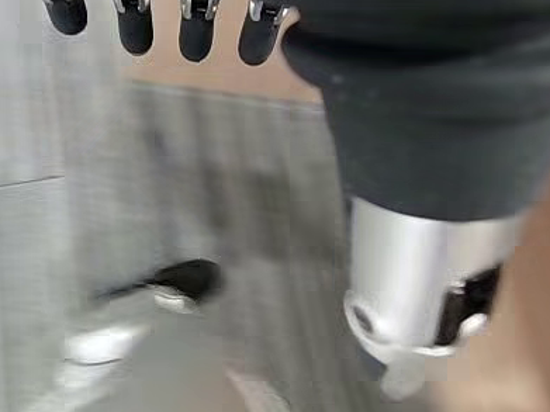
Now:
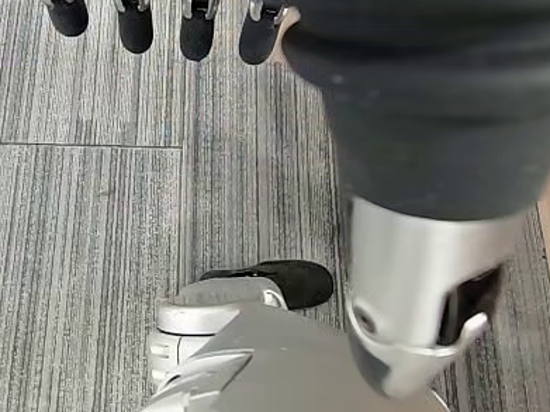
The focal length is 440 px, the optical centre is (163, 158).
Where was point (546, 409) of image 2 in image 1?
hidden
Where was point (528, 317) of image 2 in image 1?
hidden
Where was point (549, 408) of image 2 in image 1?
hidden
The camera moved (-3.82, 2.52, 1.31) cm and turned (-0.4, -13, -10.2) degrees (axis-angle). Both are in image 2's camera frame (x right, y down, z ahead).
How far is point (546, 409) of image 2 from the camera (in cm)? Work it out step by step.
In image 1: hidden, so can't triangulate
Estimated depth ≈ 56.5 cm
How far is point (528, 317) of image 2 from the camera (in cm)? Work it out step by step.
In image 1: hidden, so can't triangulate
Estimated depth ≈ 59.3 cm
